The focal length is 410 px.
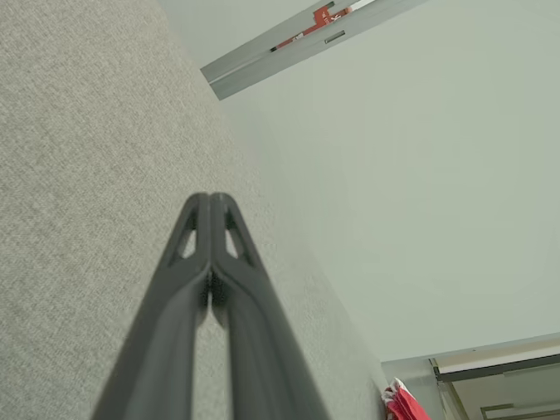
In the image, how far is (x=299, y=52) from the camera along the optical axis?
0.714 m

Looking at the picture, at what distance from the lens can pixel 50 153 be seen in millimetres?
179

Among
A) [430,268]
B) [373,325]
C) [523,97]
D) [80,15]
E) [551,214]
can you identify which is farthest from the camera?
[373,325]

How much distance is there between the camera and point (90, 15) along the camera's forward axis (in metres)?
0.241

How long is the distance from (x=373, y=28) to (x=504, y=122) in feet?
0.966

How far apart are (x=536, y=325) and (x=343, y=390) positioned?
900mm

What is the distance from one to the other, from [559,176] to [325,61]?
0.499 metres

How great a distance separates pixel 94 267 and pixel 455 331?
3.875 ft

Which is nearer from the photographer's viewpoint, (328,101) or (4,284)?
(4,284)

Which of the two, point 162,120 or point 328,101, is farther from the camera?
point 328,101

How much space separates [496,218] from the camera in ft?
3.053

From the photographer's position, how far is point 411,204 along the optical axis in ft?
3.003

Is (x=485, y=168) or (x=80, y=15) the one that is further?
(x=485, y=168)

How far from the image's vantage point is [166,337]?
0.205ft

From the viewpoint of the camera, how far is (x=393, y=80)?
0.743 m

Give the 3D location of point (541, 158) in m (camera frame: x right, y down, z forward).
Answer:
(0.473, -0.098, 0.833)

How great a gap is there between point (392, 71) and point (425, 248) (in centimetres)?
43.7

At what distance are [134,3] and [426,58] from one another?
0.552 metres

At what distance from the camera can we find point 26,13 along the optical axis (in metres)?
0.189

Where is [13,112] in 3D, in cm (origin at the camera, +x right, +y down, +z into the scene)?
(-12.3, -4.5, 16.5)

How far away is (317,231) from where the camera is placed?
97.7 cm

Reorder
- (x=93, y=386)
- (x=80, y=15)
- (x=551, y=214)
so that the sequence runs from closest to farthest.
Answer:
(x=93, y=386), (x=80, y=15), (x=551, y=214)

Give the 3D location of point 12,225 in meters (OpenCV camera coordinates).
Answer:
(-0.112, 0.007, 0.152)
